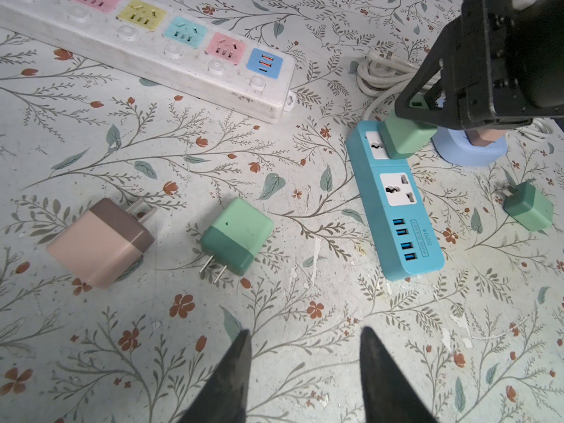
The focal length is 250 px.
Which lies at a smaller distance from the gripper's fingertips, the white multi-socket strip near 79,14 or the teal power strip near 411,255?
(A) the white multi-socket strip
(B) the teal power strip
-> B
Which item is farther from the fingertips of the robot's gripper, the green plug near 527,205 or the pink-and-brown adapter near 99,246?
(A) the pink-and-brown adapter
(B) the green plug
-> B
